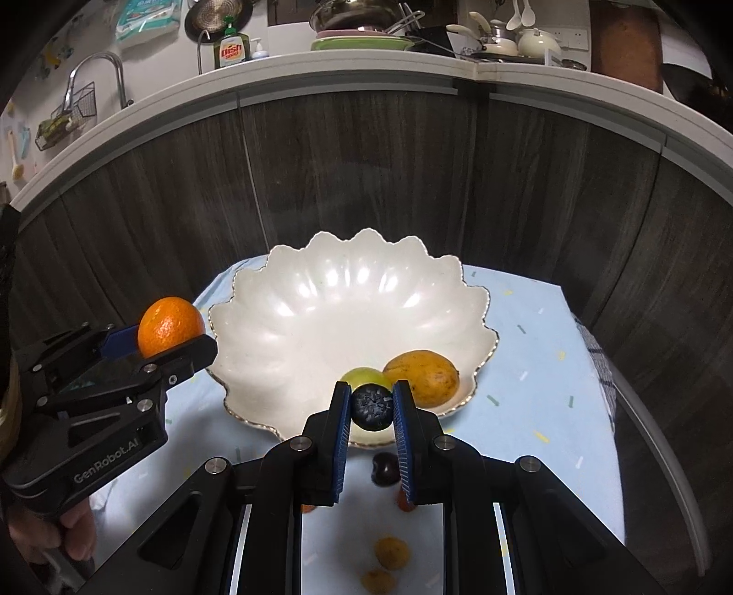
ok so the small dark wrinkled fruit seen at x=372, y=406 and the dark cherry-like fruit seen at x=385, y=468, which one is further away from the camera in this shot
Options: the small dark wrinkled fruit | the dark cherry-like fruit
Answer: the dark cherry-like fruit
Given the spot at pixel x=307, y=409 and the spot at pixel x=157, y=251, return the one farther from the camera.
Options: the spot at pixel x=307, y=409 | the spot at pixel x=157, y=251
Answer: the spot at pixel x=157, y=251
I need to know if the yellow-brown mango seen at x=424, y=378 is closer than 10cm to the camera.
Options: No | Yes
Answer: No
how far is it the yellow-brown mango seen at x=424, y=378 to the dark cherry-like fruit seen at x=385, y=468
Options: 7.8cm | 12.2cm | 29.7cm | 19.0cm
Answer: 7.8cm
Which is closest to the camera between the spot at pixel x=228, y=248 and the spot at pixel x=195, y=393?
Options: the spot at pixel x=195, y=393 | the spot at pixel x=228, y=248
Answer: the spot at pixel x=195, y=393
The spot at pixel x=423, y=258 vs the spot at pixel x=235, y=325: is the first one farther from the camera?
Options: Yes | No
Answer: Yes
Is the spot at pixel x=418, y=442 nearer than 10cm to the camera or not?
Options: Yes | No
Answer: Yes
